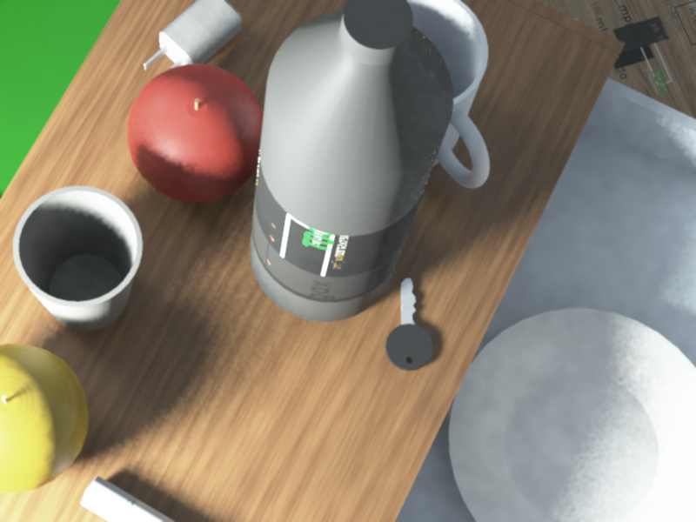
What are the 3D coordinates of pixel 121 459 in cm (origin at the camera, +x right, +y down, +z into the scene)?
(-12.9, 11.3, 95.3)

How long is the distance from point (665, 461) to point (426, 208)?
0.22 metres

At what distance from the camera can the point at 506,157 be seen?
3.388ft

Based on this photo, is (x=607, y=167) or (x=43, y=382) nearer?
(x=43, y=382)

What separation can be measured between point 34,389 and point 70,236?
0.11 meters

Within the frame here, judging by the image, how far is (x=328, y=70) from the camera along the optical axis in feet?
2.42

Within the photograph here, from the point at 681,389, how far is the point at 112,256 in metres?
0.37

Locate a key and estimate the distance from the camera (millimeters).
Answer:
[408,336], 987 millimeters

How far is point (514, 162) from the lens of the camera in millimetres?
1032

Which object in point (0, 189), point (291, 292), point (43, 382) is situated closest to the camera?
point (43, 382)

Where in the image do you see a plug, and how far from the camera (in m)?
[198,33], 1.014 m

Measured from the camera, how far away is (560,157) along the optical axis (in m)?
1.04

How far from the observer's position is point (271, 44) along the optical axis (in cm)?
104.3

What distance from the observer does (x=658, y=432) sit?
106.3 centimetres

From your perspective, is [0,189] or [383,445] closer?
[383,445]

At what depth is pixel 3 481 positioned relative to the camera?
35.08 inches

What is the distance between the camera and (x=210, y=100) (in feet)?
3.11

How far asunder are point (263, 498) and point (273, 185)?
0.689 ft

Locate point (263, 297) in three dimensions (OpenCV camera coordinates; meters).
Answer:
(-0.050, 0.021, 0.991)
